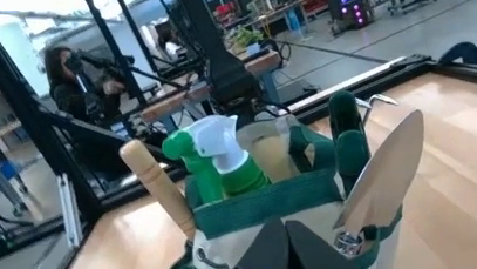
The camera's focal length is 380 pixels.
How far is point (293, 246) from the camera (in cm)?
8.7
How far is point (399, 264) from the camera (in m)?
0.328
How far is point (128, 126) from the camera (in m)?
2.023
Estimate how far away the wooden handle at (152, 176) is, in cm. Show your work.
Actual size ≈ 7.9 cm
Edges: (127, 144), (195, 229)
Size in the image = √((195 - 127)² + (229 - 144)²) = 109 px
Distance from the camera = focal length · actual size / size in the image = 380 · 7.9 / 109 = 27.5 cm
